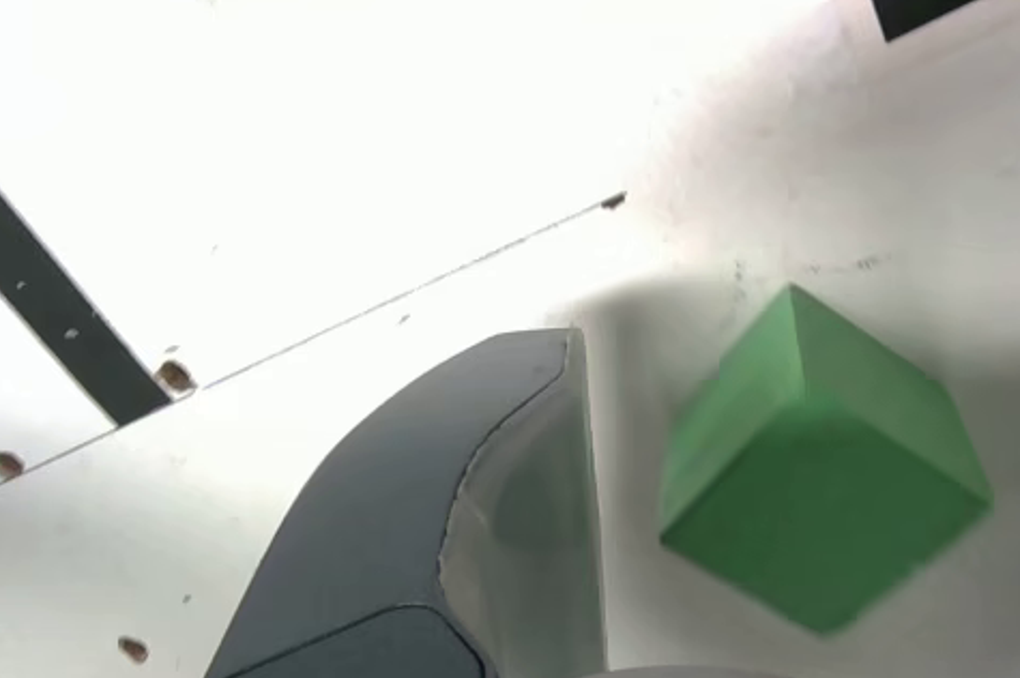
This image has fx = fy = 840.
Edge to edge, how wide is the green cube at (829, 481), in centimeters? No need to be exact. 6 cm
Report the depth value at the green cube at (829, 481). [centimeters] No need to be exact. 14 cm
